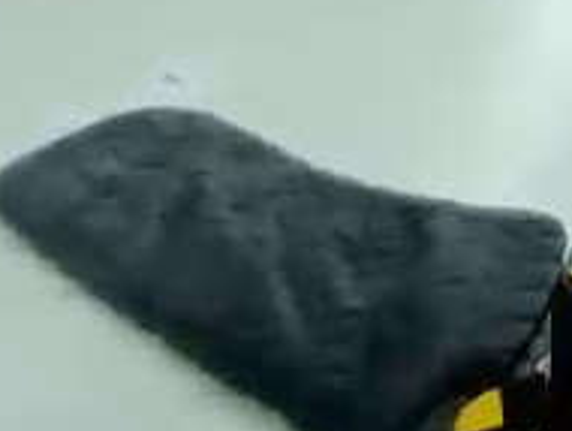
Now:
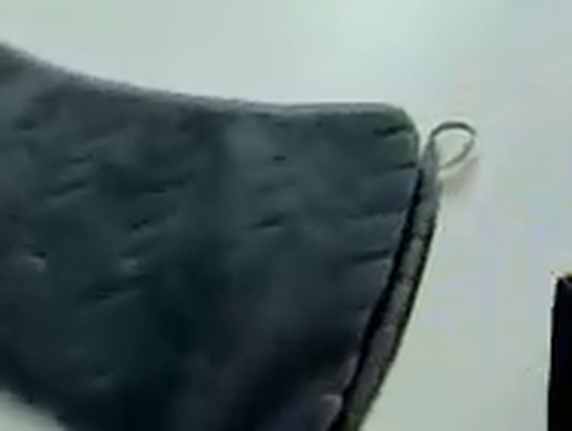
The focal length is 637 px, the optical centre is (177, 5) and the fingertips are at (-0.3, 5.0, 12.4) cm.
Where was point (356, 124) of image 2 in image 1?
[526, 226]
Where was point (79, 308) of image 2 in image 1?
[316, 329]
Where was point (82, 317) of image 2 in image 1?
[317, 336]
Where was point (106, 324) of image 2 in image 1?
[335, 342]
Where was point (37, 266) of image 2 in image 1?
[284, 297]
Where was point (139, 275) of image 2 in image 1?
[361, 310]
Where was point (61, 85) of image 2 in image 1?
[302, 172]
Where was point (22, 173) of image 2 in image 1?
[270, 229]
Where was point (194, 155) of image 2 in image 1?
[404, 234]
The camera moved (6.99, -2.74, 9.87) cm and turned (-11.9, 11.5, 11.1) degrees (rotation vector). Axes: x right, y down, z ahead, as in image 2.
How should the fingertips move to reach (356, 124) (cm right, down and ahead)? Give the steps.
Match in image 1: (526, 226)
Lens distortion: too large to triangulate
Depth by eye ~ 25.5 cm
Right of the camera ~ 7.5 cm
Down from the camera ~ 5.0 cm
From the fingertips = (right, down, depth) - fingertips = (7.5, 5.0, 25.5) - (-0.3, 5.0, 12.4) = (7.8, 0.0, 13.1) cm
Between the fingers? no
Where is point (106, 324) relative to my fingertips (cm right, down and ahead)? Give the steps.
Match in image 1: (335, 342)
Lens distortion: too large to triangulate
Depth by eye ~ 21.4 cm
Right of the camera ~ -2.6 cm
Down from the camera ~ 11.8 cm
From the fingertips = (right, down, depth) - fingertips = (-2.6, 11.8, 21.4) - (-0.3, 5.0, 12.4) = (-2.3, 6.8, 9.0) cm
Between the fingers? no
